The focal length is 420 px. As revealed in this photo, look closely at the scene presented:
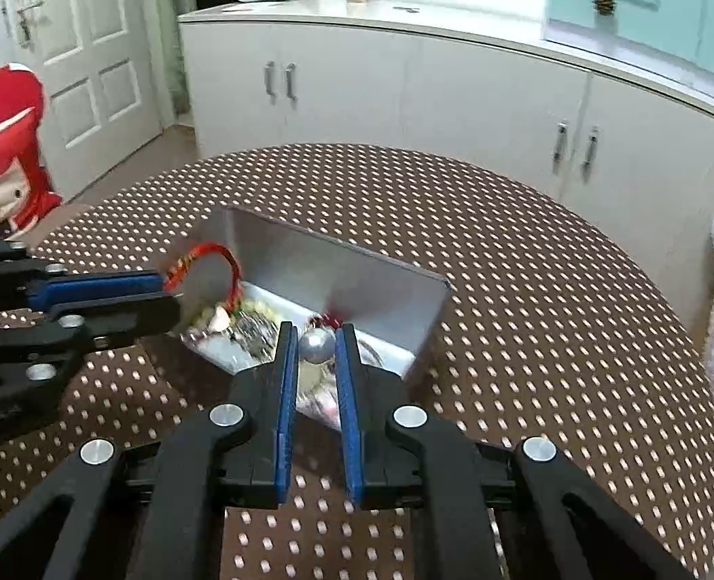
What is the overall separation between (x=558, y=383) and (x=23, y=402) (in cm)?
25.7

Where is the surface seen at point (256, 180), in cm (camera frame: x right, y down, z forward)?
(-9.7, -10.5, 38.7)

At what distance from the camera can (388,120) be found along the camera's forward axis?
93.9 cm

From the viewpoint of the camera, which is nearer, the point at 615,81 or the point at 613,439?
the point at 613,439

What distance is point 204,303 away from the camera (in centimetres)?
25.2

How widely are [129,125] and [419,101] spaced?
166.8 centimetres

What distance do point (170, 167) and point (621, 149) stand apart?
5.985 ft

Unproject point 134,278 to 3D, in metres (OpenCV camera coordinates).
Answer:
(-0.090, -0.003, 0.154)

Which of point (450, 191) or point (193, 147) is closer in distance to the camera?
point (450, 191)

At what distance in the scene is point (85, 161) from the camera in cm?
160.6

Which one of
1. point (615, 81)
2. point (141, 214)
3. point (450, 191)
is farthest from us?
point (615, 81)

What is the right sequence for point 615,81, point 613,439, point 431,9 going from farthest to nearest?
point 431,9
point 615,81
point 613,439

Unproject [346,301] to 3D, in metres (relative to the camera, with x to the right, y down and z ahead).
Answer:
(-0.006, 0.006, 0.242)

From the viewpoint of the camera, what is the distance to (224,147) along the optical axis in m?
1.248

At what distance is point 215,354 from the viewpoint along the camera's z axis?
0.767 feet

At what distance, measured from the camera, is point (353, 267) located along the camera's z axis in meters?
0.222

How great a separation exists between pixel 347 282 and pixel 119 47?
209.8cm

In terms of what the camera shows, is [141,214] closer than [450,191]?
Yes

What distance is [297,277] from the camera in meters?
0.251

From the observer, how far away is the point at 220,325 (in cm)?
24.9

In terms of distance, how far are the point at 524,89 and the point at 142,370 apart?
0.838 metres

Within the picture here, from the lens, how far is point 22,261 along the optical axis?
13.6cm

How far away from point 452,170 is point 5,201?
3.075 ft
